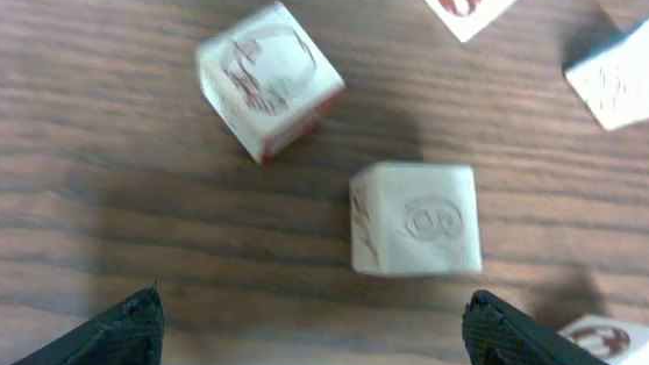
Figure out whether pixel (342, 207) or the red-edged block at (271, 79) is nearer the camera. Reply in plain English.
It looks like the red-edged block at (271, 79) is nearer.

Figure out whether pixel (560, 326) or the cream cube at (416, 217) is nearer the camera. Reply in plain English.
It looks like the cream cube at (416, 217) is nearer.

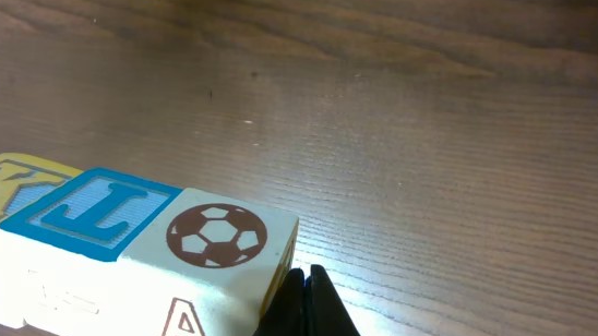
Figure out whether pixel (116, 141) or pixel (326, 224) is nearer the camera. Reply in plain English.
It looks like pixel (326, 224) is nearer.

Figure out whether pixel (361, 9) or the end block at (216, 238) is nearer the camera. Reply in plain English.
It looks like the end block at (216, 238) is nearer.

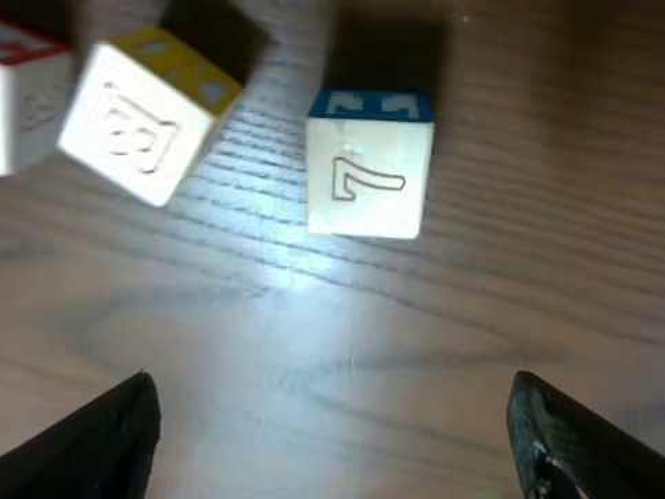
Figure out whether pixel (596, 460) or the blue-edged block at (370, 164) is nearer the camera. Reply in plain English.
It looks like pixel (596, 460) is nearer.

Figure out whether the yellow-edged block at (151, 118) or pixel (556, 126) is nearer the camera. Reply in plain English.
It looks like the yellow-edged block at (151, 118) is nearer.

